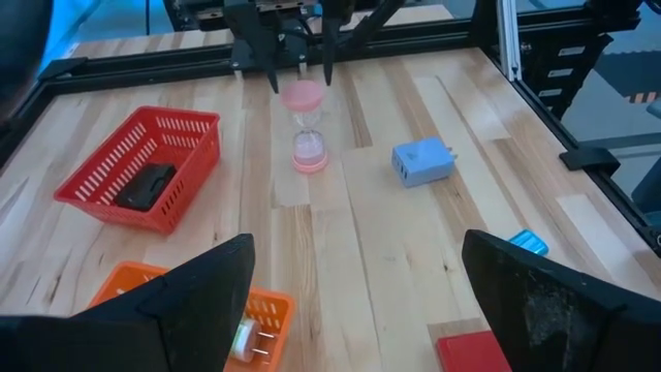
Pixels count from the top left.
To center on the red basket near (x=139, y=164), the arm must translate left.
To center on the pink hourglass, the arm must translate left.
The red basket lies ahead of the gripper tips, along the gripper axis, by thirty-one centimetres.
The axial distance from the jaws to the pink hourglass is twenty-seven centimetres.
